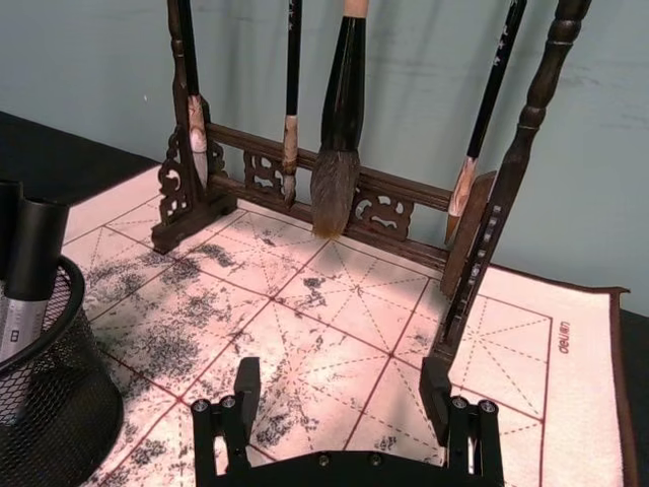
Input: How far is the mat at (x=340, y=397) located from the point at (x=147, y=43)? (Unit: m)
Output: Around 0.408 m.
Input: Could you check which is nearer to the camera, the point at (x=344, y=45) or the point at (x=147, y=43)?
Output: Should be the point at (x=344, y=45).
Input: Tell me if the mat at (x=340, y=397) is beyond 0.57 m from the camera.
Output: No.
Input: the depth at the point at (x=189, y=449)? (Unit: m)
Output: Approximately 0.212 m.
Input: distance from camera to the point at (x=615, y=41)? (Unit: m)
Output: Depth: 0.259 m.
